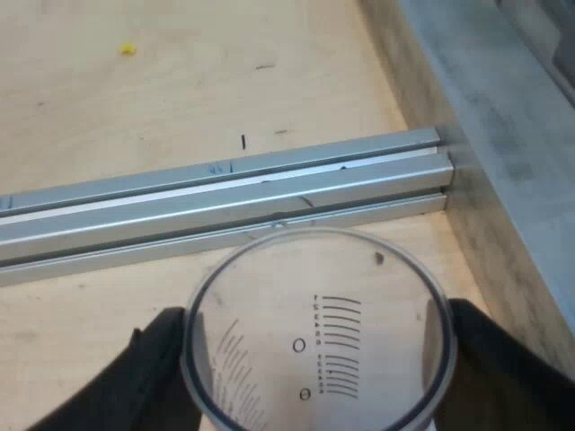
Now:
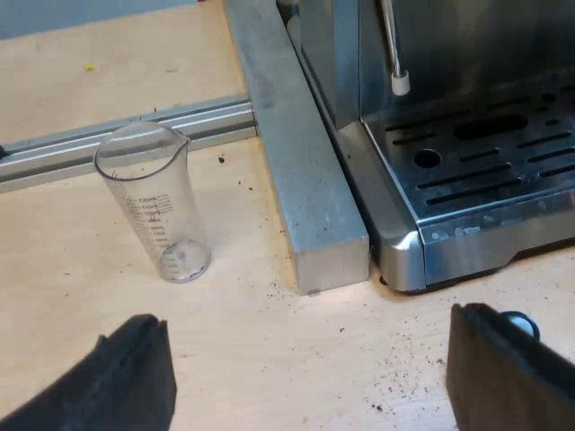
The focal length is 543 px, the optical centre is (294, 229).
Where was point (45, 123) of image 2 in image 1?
[47, 147]
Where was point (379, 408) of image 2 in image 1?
out of view
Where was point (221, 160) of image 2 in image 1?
[378, 258]
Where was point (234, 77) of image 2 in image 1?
[379, 86]
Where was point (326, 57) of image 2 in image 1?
out of view
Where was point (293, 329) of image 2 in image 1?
out of view
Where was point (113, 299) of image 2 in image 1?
out of view
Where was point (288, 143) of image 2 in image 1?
out of view
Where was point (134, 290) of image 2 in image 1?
out of view
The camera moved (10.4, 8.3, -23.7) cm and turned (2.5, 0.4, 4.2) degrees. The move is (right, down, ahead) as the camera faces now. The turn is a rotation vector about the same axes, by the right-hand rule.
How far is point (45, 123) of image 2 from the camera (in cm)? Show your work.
Same point in image 1: (47, 147)
Lens distortion: small
With the camera's turn undone = (47, 147) rotated by (-2.5, -0.4, -4.2) degrees = (39, 189)
Parallax in y = 189 - 123 = 66 px
Pixels from centre = 189 - 229 = -40 px
Depth = (focal length * move down - pixels from centre * move ahead) / parallax = (543 * 8.3 - (-40) * (-23.7)) / 66 = (4506.9 - 948) / 66 = 3558.9 / 66 = 53.9 cm
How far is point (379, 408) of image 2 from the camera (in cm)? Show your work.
Same point in image 1: out of view, so can't triangulate
Depth ~ 32.8 cm
